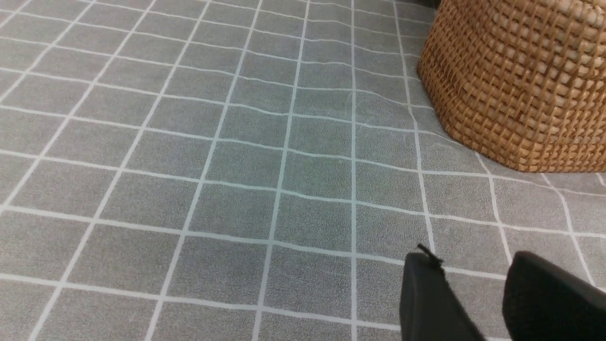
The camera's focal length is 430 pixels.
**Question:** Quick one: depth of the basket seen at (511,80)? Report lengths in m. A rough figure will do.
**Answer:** 0.28 m

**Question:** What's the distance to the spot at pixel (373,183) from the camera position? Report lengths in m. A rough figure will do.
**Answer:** 0.27 m

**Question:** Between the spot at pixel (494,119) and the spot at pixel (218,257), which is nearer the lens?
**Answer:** the spot at pixel (218,257)

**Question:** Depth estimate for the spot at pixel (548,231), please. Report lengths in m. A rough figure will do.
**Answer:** 0.27 m

